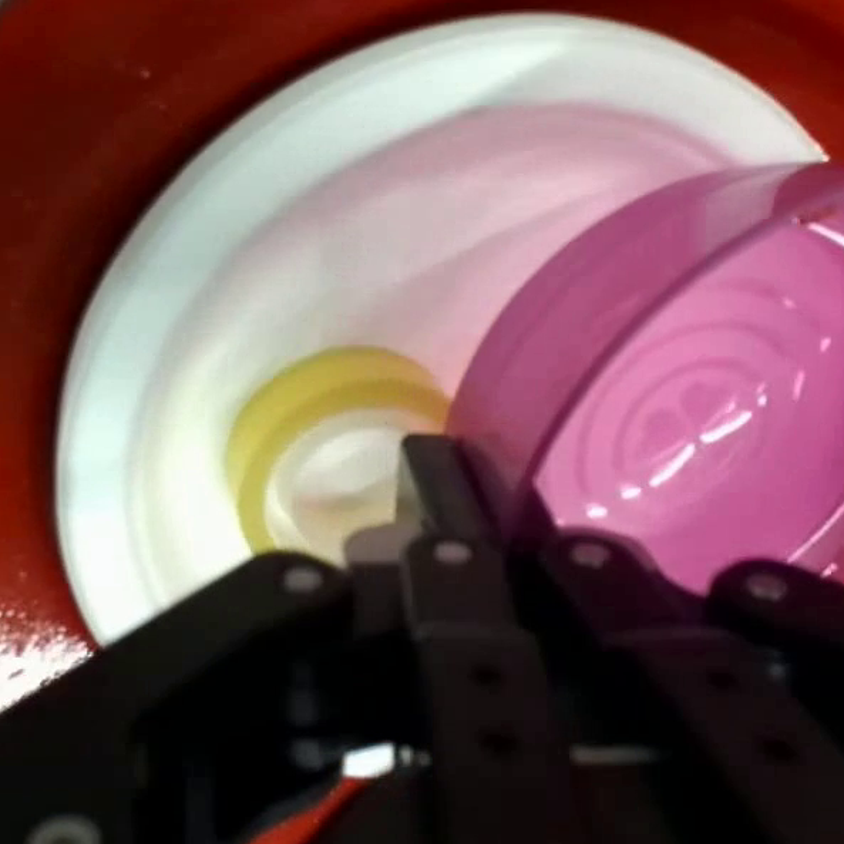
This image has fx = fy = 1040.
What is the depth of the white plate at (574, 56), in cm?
17.5
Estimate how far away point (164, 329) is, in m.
0.175
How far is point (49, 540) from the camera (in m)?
0.201
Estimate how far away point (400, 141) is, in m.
0.169
